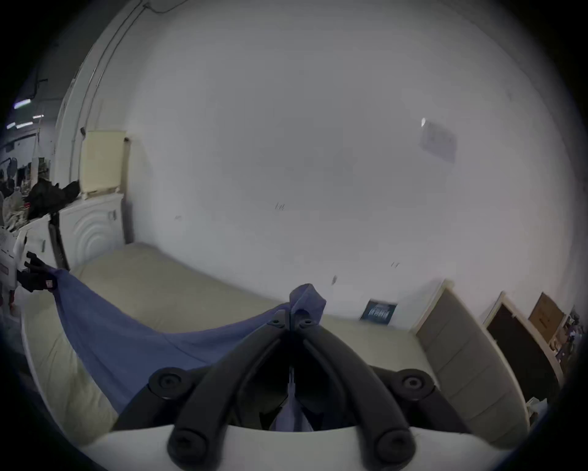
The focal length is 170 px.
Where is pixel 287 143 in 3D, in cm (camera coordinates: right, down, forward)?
(-2.9, -40.3, 69.7)

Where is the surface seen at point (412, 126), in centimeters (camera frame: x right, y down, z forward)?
(53.2, -49.4, 56.3)

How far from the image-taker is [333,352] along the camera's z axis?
0.207 ft

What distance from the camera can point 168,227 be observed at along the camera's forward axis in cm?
94.8

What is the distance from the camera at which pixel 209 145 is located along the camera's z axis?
75.7 cm

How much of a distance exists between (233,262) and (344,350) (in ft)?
3.014

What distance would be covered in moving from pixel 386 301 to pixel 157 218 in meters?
1.516

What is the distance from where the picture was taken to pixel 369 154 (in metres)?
0.648

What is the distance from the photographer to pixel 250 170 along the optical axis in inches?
29.89

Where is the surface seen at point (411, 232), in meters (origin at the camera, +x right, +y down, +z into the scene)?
(0.550, -0.015, 0.700)

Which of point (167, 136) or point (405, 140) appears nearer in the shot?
point (405, 140)

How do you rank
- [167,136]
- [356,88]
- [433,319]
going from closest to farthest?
[356,88], [433,319], [167,136]

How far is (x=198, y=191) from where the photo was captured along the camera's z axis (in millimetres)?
837

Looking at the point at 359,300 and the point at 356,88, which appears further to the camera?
the point at 359,300

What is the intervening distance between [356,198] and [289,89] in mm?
594

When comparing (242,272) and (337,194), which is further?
(242,272)

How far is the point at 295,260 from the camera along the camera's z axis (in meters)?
0.839

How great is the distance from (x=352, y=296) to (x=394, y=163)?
0.668m

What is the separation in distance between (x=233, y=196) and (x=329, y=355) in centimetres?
84.4

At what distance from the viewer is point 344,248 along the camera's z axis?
781mm

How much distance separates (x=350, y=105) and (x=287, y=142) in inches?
12.93

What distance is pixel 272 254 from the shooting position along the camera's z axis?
85.2 cm

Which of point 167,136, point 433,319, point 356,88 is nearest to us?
point 356,88
